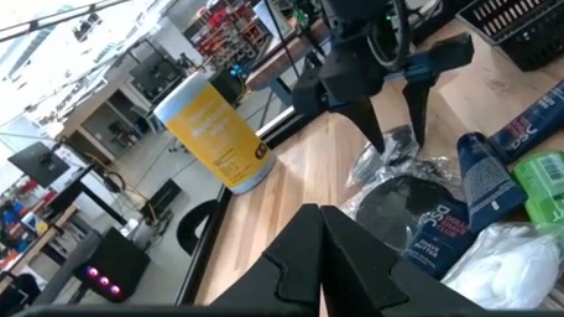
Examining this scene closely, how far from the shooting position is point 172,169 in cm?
533.7

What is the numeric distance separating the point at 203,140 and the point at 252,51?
5.019 meters

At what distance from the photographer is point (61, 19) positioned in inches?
188.83

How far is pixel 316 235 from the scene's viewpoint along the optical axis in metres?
0.084

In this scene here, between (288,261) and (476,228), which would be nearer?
(288,261)

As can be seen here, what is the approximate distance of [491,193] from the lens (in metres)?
0.292

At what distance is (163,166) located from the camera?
17.471 feet

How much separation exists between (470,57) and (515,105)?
0.290 ft

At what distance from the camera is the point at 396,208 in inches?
14.44

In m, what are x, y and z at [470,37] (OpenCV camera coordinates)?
(0.168, -0.107, 0.354)

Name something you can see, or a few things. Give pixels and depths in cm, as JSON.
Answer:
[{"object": "dark blue tube", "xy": [555, 108], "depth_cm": 32.1}]

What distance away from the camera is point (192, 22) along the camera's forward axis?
534.0cm

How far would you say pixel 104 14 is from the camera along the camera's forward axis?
16.786 ft

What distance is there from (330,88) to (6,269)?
3.721 m

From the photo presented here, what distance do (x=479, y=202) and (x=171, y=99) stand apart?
1.697 ft

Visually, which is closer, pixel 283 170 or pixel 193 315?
pixel 193 315

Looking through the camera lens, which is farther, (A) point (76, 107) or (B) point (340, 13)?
(A) point (76, 107)

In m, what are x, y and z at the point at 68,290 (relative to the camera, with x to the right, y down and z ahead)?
(-1.981, 1.224, 3.707)
